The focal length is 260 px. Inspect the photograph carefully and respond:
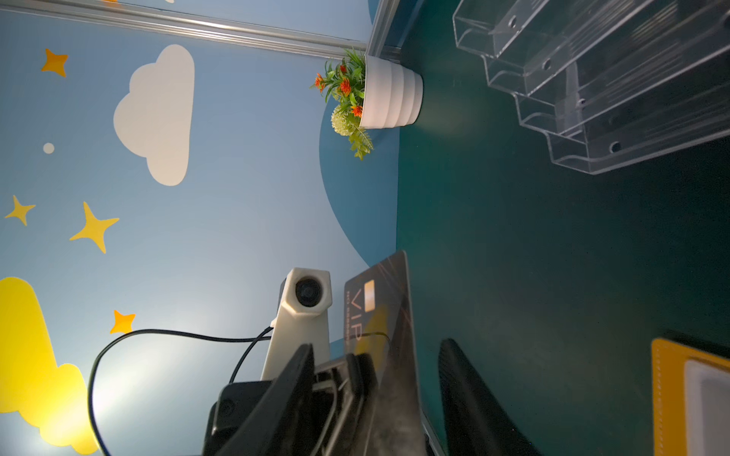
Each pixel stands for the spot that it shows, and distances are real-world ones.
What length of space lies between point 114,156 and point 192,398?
1.831ft

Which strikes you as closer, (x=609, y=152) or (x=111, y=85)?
(x=609, y=152)

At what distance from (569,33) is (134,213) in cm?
80.1

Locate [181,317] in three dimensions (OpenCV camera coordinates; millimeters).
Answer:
(-439, 243, 605)

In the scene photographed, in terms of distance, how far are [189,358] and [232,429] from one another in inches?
25.34

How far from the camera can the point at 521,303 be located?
9.36 inches

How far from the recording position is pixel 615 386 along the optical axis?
0.160 meters

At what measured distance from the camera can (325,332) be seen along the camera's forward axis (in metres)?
0.181

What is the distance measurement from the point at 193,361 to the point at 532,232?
749 millimetres

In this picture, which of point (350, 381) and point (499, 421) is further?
point (350, 381)

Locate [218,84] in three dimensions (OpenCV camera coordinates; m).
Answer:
(-0.365, -0.284, 0.629)

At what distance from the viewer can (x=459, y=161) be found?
0.358 m

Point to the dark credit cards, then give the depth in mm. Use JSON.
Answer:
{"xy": [375, 308], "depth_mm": 100}

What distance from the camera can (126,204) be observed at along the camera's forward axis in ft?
1.939

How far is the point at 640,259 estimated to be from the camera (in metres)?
0.150

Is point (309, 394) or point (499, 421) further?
point (309, 394)

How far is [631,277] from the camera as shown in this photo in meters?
0.154

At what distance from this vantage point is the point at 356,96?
0.488 meters
